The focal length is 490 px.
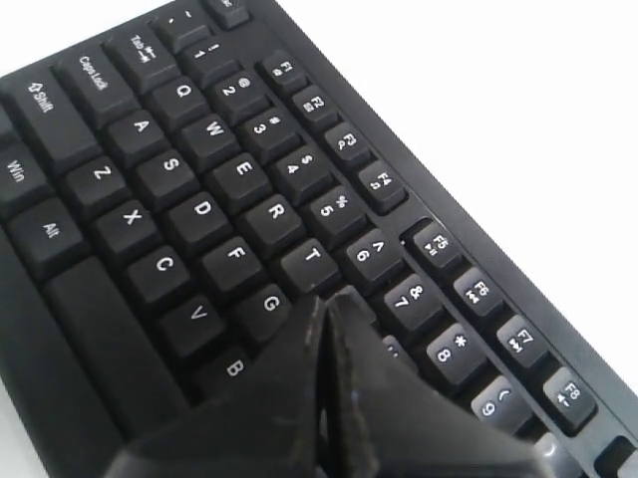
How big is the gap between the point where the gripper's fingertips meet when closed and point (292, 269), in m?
0.036

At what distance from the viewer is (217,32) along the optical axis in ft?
0.616

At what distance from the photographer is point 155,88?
0.174 m

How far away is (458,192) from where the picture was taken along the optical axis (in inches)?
7.73

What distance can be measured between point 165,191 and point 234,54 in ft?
0.203

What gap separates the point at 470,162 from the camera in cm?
20.3

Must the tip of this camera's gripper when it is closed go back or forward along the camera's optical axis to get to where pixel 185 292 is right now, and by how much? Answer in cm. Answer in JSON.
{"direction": "forward", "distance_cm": 2.5}

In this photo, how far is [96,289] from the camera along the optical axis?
5.59 inches

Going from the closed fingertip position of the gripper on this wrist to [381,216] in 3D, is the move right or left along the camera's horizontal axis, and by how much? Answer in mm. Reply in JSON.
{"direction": "right", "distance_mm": 19}

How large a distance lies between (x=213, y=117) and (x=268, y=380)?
0.375 ft

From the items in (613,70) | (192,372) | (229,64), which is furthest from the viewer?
(613,70)

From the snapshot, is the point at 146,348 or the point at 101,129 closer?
the point at 146,348

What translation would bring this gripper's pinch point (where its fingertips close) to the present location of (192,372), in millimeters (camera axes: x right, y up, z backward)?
(-36, -9, -16)

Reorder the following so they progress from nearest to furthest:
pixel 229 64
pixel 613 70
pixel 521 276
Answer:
pixel 521 276
pixel 229 64
pixel 613 70

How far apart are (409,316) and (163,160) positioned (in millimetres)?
92

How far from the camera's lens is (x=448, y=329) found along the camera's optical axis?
147 millimetres

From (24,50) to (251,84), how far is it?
9.4 cm

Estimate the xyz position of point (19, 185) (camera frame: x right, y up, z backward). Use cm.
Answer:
(-9.2, 1.0, -15.2)

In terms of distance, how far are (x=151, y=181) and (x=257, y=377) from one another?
0.098 m

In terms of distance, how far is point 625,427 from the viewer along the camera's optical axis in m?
0.143

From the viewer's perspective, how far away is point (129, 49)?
0.177m

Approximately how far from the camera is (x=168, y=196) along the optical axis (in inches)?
6.13

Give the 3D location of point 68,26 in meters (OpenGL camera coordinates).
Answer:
(-0.102, 0.078, -0.201)

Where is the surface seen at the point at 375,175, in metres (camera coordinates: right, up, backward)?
(0.019, 0.015, -0.166)

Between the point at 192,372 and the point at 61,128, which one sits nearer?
the point at 192,372

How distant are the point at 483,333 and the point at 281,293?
0.204 feet

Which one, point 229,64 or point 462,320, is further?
point 229,64
